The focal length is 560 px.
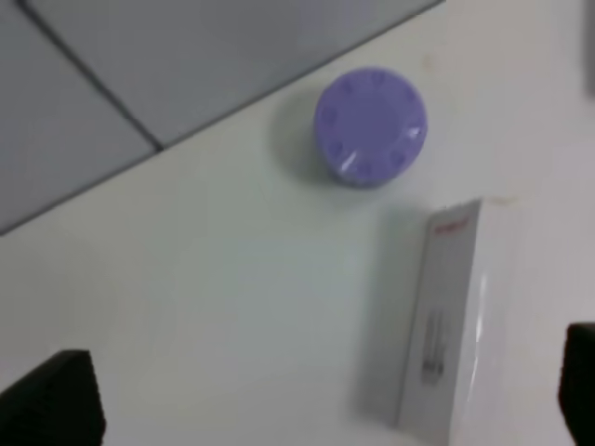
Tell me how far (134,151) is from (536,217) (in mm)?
287

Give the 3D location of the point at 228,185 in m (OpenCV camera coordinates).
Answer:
(-0.054, -0.030, 0.407)

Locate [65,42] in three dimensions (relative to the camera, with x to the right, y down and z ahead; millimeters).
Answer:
(-107, -83, 257)

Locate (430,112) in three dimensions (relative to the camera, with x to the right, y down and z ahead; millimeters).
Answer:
(95, -84, 420)

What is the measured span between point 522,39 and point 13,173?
36.5 cm

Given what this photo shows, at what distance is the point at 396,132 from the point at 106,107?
17.5cm

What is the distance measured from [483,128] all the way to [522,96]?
3.9 cm

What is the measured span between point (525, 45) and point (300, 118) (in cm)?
17.9

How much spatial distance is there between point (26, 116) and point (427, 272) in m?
0.260

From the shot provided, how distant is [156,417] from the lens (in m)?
0.380

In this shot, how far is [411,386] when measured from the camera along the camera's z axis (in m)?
0.372

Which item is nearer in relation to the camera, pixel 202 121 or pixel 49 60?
pixel 49 60

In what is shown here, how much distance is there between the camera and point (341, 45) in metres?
0.412

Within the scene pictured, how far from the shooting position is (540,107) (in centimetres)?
42.0

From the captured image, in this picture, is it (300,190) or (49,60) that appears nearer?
(49,60)

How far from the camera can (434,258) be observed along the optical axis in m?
0.379

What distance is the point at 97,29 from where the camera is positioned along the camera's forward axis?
0.260m

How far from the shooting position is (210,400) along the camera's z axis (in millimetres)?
381

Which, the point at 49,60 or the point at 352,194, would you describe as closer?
the point at 49,60

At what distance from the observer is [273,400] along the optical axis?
381 mm

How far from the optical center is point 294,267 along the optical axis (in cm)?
39.7
